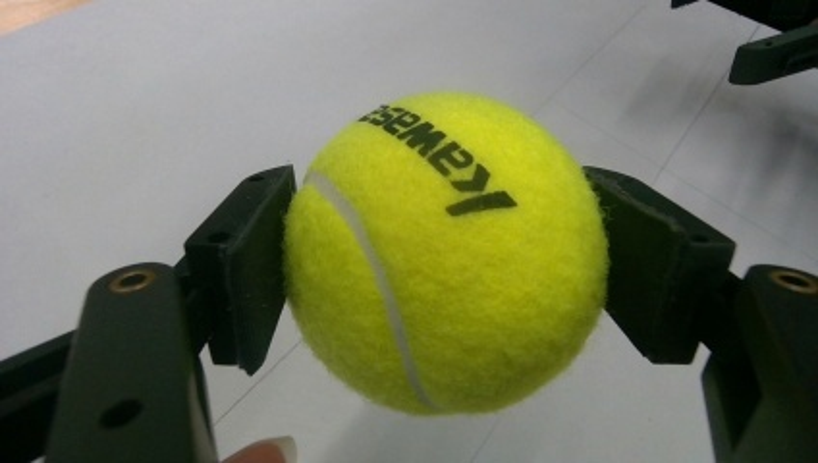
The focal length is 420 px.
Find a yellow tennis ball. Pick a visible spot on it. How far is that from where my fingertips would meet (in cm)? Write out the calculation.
Where the fingertips would meet: at (427, 213), depth ≈ 10.8 cm
Yellow tennis ball: at (446, 245), depth ≈ 7.4 cm
Forward = object depth - fingertip depth = 7.4 - 10.8 = -3.4 cm
Right of the fingertips ≈ 0.2 cm
Down from the fingertips ≈ 0.7 cm
Distance = sqrt(forward^2 + right^2 + down^2) = sqrt((-3.4)^2 + 0.2^2 + 0.7^2) = 3.5 cm
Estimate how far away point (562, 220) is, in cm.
7.9
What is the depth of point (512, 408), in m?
0.196
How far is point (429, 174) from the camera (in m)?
0.078
